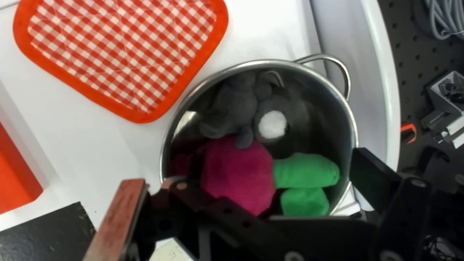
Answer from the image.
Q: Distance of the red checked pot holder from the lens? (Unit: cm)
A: 18.2 cm.
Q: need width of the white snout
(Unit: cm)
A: 2.0 cm.
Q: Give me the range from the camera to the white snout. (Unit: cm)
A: 17.9 cm.
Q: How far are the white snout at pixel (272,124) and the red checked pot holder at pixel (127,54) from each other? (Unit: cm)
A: 11.0 cm.
